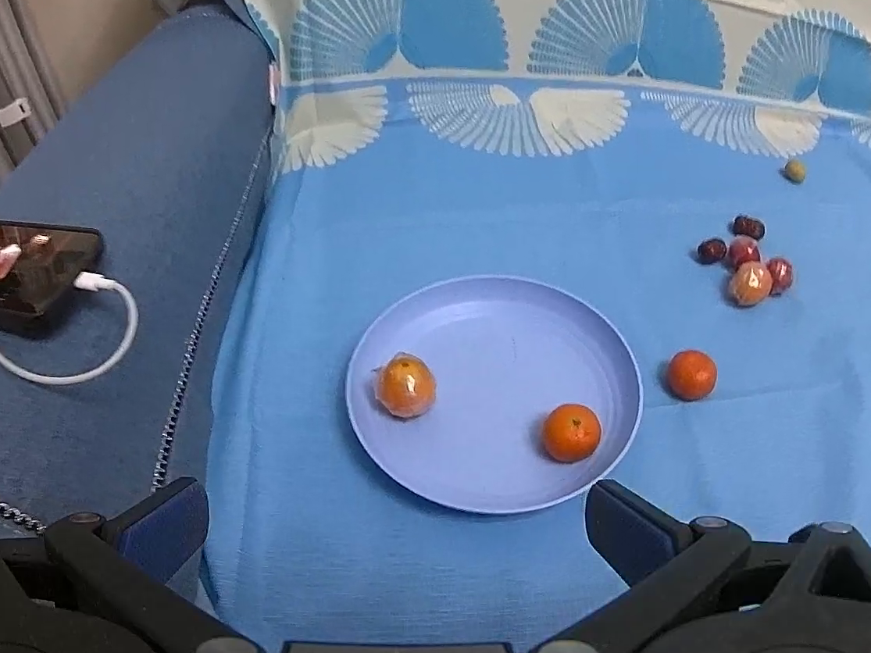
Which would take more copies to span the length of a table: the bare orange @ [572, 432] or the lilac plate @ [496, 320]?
the bare orange
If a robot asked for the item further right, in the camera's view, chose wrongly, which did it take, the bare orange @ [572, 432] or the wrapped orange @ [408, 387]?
the wrapped orange
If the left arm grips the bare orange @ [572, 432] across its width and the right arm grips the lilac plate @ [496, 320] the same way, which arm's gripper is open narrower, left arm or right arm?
left arm
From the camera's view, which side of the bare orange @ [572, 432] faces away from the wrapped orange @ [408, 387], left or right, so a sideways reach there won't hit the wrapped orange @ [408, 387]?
right
